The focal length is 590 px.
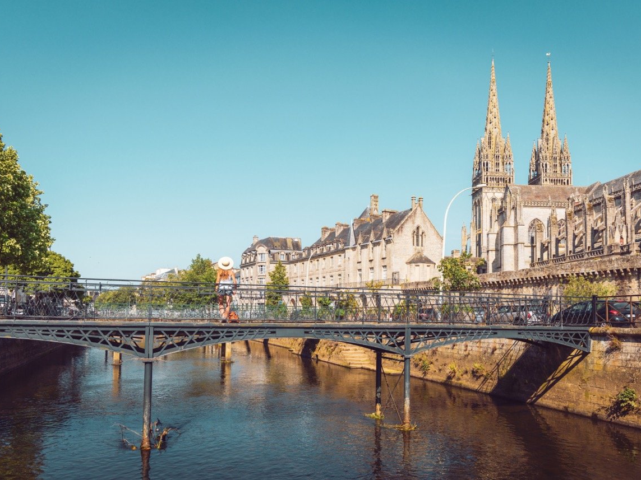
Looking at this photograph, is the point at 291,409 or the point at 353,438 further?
the point at 291,409

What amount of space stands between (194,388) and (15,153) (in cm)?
1817

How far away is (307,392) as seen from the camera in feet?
123

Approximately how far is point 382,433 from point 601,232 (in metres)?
47.2

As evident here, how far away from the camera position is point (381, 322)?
2697 cm

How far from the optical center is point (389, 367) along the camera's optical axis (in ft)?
150

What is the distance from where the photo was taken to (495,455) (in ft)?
76.9

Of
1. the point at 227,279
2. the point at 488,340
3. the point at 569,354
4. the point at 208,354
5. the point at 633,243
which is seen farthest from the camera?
the point at 208,354

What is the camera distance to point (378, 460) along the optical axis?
22533mm

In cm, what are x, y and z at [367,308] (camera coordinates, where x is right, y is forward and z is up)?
(243, 3019, -353)

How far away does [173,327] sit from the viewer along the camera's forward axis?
22.7m

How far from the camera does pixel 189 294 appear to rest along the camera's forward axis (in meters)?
27.8

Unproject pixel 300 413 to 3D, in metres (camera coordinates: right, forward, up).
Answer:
(-1.03, 30.92, -9.14)

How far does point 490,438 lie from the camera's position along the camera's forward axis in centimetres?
2573

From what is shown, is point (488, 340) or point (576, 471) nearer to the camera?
point (576, 471)

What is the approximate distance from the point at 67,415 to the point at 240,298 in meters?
11.8

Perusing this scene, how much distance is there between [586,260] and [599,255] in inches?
504

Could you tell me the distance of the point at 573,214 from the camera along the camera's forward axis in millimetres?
68777

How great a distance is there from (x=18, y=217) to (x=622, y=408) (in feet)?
113

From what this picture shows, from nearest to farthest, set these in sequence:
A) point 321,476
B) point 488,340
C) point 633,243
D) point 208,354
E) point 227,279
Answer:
point 321,476 < point 227,279 < point 488,340 < point 633,243 < point 208,354

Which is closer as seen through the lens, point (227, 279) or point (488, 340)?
point (227, 279)

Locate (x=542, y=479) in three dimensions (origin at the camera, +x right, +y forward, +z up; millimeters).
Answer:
(7863, 20623, -8501)

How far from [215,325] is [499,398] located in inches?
796
